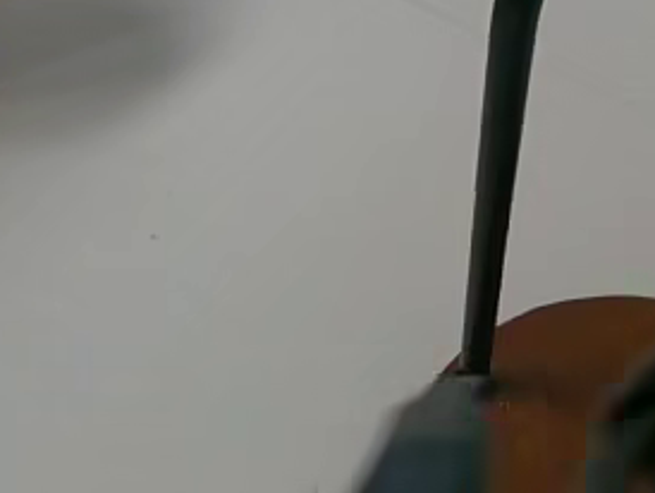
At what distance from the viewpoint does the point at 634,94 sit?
27.9 cm

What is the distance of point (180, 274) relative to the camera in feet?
0.794

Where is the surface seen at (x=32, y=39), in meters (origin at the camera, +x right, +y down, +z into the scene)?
(-0.088, -0.062, 0.304)

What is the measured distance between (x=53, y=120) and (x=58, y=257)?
0.169 ft

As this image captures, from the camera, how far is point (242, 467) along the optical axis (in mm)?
205

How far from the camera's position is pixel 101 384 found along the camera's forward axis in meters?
0.220

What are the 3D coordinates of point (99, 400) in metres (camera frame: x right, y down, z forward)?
(-0.050, 0.035, 0.217)

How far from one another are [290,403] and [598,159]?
114 mm

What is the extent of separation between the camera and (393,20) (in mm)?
307

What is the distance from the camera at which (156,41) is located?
0.302m

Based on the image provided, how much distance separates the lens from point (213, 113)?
28.1cm

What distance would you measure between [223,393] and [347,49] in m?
0.128

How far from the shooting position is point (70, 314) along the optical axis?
0.235 metres

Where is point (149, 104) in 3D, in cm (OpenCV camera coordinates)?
(-5.0, -4.0, 28.4)

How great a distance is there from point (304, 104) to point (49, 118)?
2.82 inches

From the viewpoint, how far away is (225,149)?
27.1cm

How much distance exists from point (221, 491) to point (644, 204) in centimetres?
13.5
